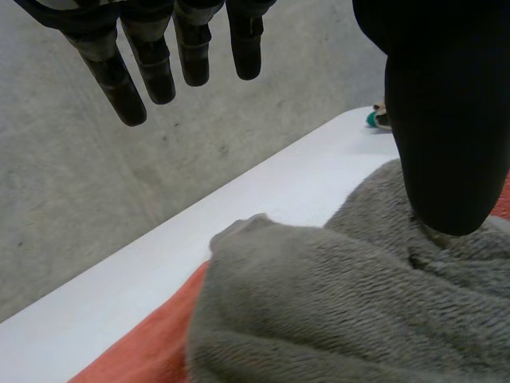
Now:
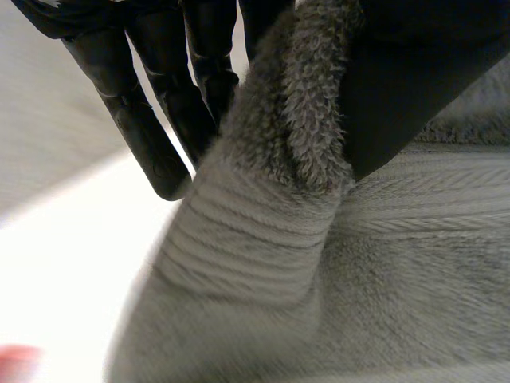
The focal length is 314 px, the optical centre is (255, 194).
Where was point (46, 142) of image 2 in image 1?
[118, 208]
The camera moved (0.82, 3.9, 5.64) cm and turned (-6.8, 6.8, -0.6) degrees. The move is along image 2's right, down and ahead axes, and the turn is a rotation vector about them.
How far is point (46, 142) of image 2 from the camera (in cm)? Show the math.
In image 1: (118, 208)
Lens distortion: small
With the camera's turn undone = (118, 208) rotated by (6.8, -6.8, 0.6) degrees = (71, 169)
Disparity in y = 169 − 142 = 27 px
Pixels from centre = 169 − 194 = -25 px
Depth = (focal length × move down − pixels from centre × move ahead) ÷ disparity = (314 × 3.9 − (-25) × 5.64) ÷ 27 = (1224.6 − (-141)) ÷ 27 = 1365.6 ÷ 27 = 50.6 cm
